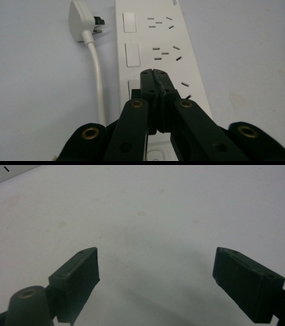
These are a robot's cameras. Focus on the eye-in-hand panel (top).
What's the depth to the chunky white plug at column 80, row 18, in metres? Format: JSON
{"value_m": 0.152}

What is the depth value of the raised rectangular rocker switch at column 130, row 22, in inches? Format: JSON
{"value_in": 6.7}

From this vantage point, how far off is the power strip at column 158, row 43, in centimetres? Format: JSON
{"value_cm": 16.4}

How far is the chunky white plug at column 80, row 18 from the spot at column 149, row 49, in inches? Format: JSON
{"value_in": 3.1}

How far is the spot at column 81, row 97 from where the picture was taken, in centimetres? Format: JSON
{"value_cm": 15.5}

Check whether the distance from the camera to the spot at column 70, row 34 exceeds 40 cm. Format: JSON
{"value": false}

